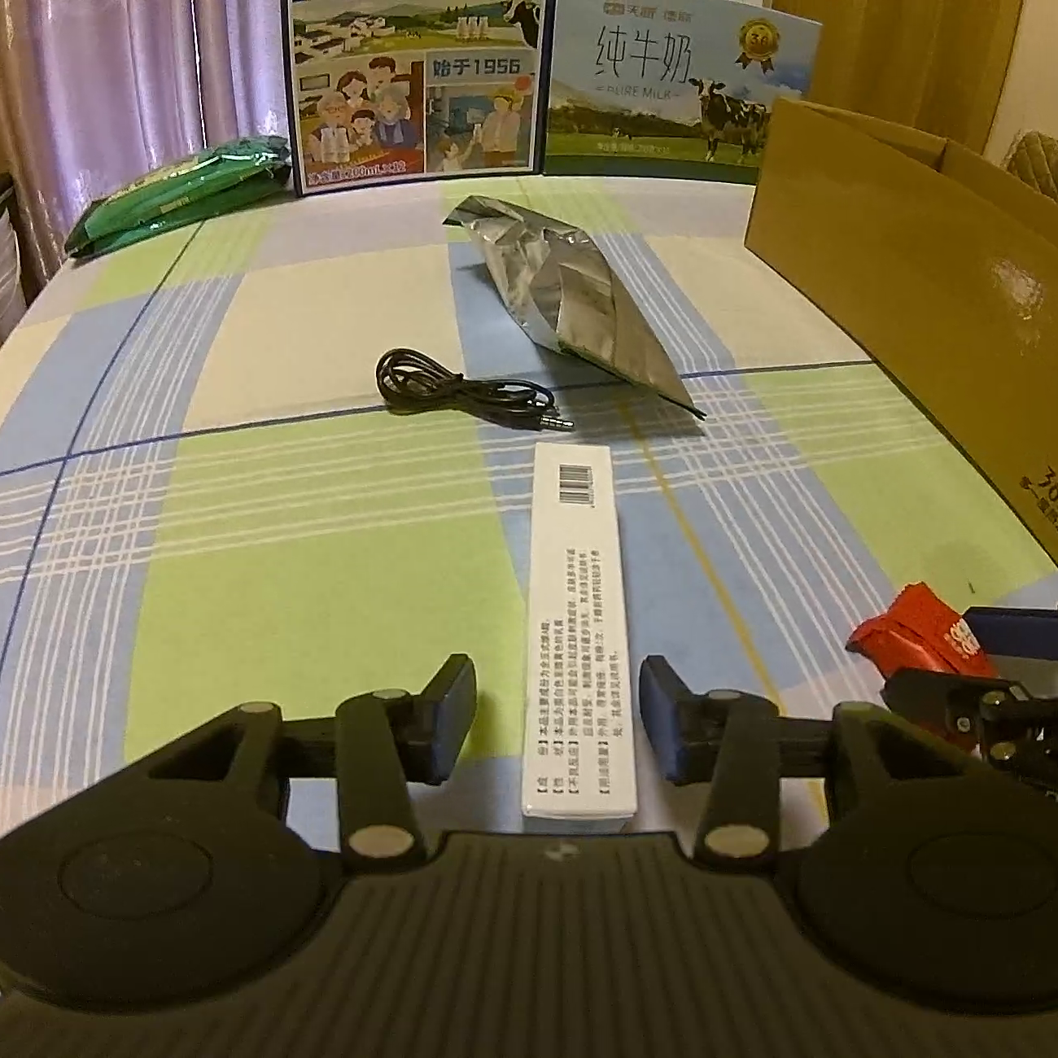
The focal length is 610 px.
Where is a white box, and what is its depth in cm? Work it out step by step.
Location: (575, 619)
Edge pixels: (527, 633), (627, 633)
Size in pixels = 627 - 527 = 100 px
True size ≈ 2.5 cm
Distance = focal length × true size / size in pixels = 610 × 2.5 / 100 = 15.2 cm
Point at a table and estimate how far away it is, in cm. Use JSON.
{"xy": [240, 505], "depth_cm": 22.8}
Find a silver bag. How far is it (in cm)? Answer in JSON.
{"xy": [590, 302], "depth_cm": 24.9}
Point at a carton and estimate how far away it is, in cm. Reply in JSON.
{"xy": [972, 326], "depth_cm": 25.6}
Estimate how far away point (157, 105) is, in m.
0.893
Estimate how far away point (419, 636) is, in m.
0.197
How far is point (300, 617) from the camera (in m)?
0.197
